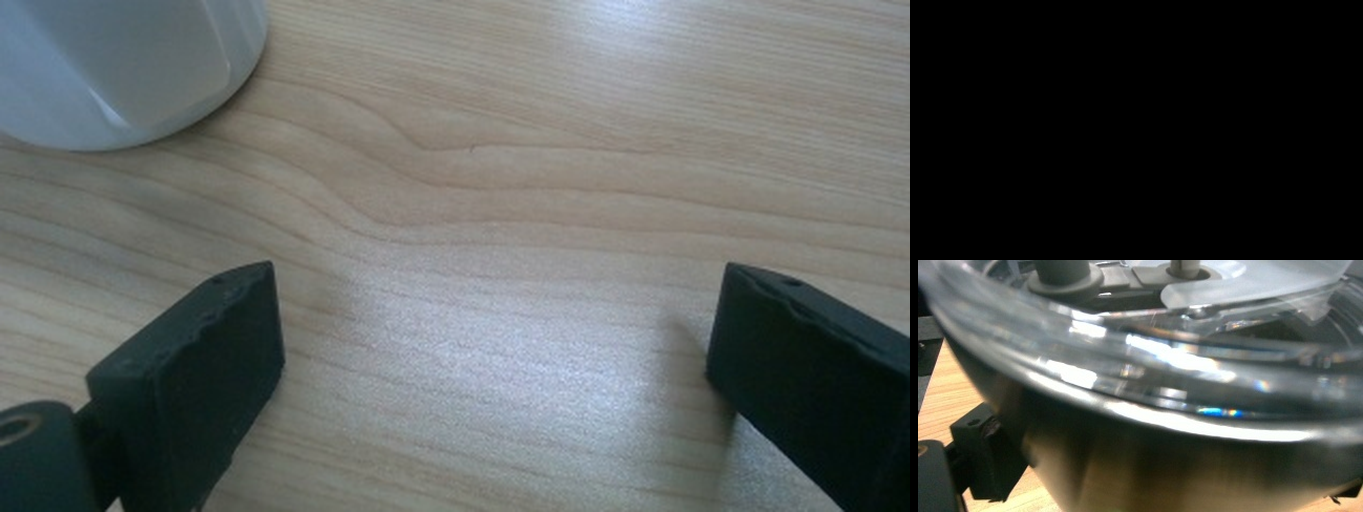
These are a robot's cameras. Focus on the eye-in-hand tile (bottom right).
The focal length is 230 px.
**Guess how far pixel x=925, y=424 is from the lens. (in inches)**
Approximately 7.6 in

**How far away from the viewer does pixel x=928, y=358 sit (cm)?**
Approximately 110.2 cm

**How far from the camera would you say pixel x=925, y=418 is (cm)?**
Approximately 19.7 cm

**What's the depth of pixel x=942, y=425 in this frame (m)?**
Approximately 0.194 m

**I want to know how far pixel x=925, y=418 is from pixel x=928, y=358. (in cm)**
Approximately 125.1 cm

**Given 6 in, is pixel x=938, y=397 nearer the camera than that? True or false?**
False

